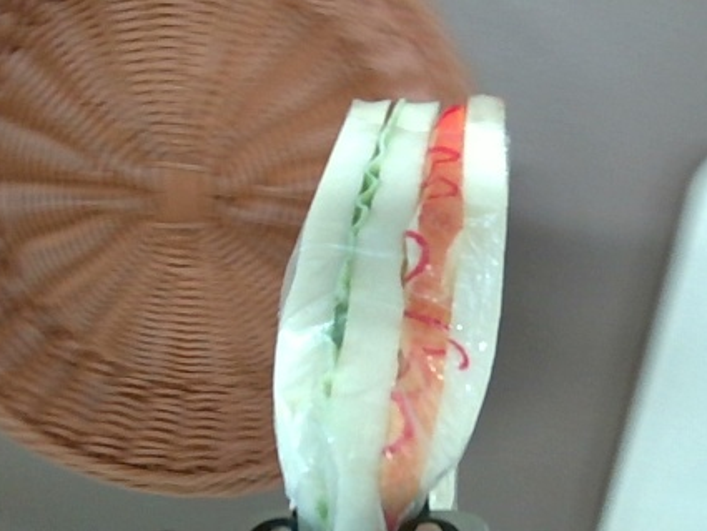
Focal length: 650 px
<question>What's the distance to point (373, 99) from the camera position? (in cm) Tell me briefly.</question>
<answer>Point (373, 99) lies at roughly 30.8 cm from the camera.</answer>
<question>Distance from camera to point (245, 20): does it exceed 20 cm?</question>
<answer>yes</answer>
<question>Which one is more in the foreground, point (391, 265) or point (237, 408)? Tell me briefly.</question>
<answer>Depth-wise, of point (391, 265) and point (237, 408), the nearer is point (391, 265).</answer>
<question>Distance of point (245, 20) relative to point (237, 408)? (in cm) Tell me briefly.</question>
<answer>The estimated distance from point (245, 20) to point (237, 408) is 19.8 cm.</answer>
<question>Work out how far point (172, 4) is from the camera's viewpoint. (in cm) Tell me briefly.</question>
<answer>The camera depth at point (172, 4) is 31.5 cm.</answer>
<question>From this vantage point, how far off is point (578, 290)? (in cm) Tell me briefly.</question>
<answer>The distance from the camera to point (578, 290) is 33.4 cm.</answer>
